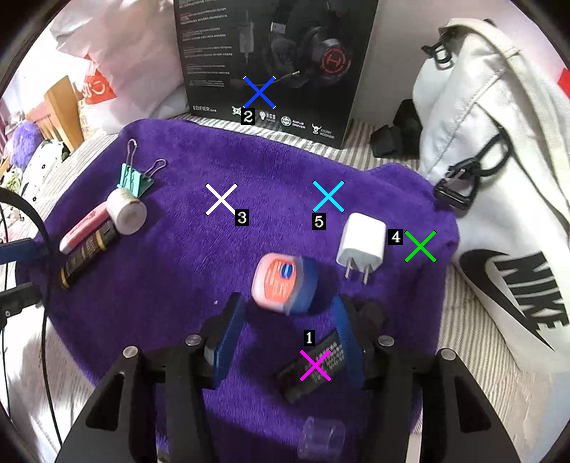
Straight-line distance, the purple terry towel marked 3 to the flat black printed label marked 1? 13.9 cm
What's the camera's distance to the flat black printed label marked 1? 10.6 cm
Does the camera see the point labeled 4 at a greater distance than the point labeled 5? no
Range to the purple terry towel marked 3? 16.9 cm
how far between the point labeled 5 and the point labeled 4 7.9 cm
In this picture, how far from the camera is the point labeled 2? 19.2 cm
